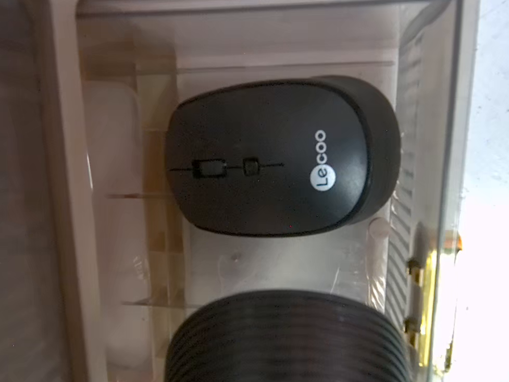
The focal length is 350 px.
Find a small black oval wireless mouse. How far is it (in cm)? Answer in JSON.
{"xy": [283, 153], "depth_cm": 13.3}
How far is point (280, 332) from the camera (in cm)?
7.7
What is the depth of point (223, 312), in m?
0.08
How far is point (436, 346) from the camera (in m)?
0.12
